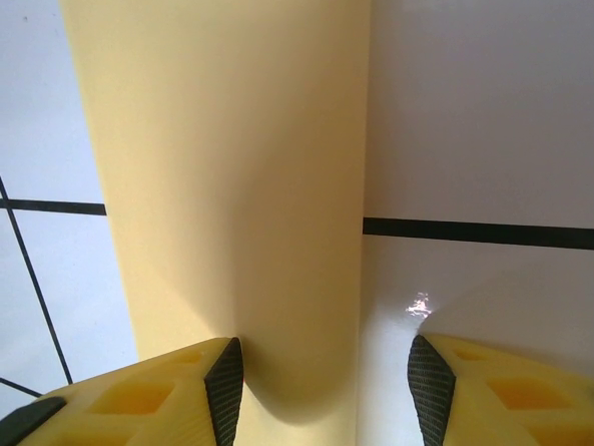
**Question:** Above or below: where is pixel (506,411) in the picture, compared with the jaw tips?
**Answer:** below

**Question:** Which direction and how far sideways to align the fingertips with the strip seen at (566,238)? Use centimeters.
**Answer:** right: 4.2

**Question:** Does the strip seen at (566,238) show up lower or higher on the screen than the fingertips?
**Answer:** higher

